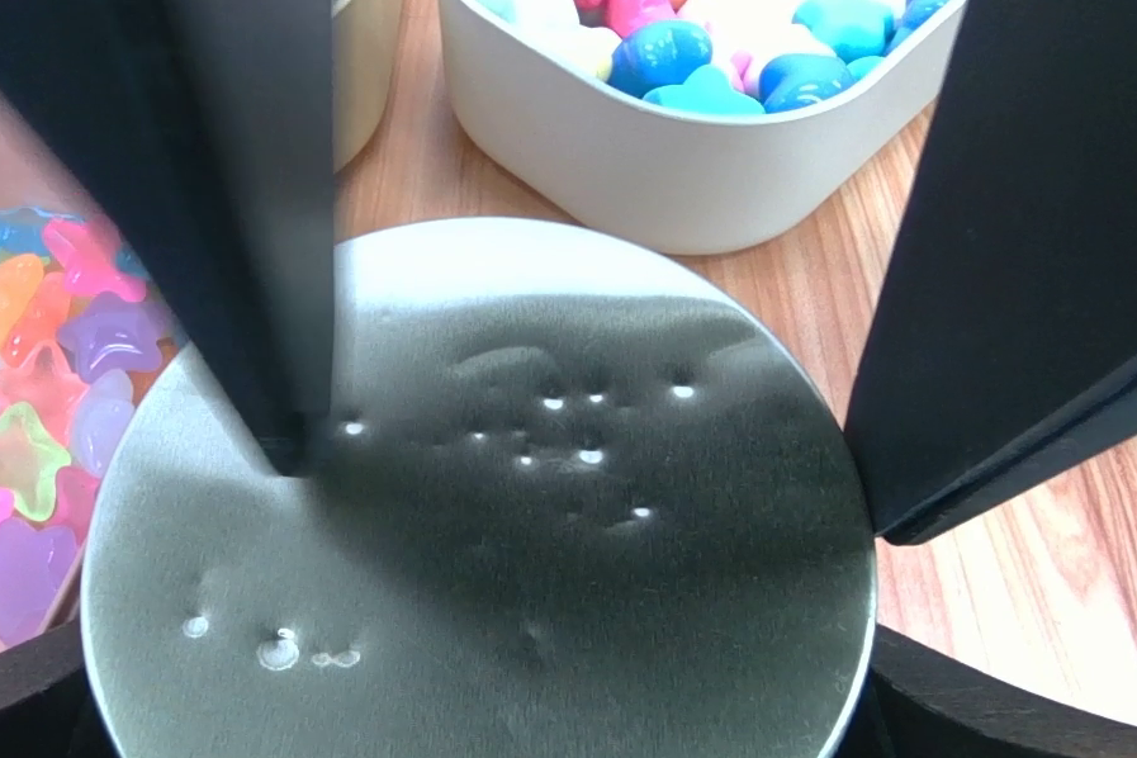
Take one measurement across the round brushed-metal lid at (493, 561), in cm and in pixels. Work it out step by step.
True span ≈ 7.6 cm
Edge pixels: (86, 561), (873, 561)
Span in the image = 873 - 86 = 787 px
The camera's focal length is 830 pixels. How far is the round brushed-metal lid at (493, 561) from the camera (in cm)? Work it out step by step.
Distance = focal length · true span / span in the image = 830 · 7.6 / 787 = 8.0 cm
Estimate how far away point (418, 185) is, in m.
0.194
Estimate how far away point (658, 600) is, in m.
0.077
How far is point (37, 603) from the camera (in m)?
0.147
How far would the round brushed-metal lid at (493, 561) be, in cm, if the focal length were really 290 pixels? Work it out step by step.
Distance = focal length · true span / span in the image = 290 · 7.6 / 787 = 2.8 cm
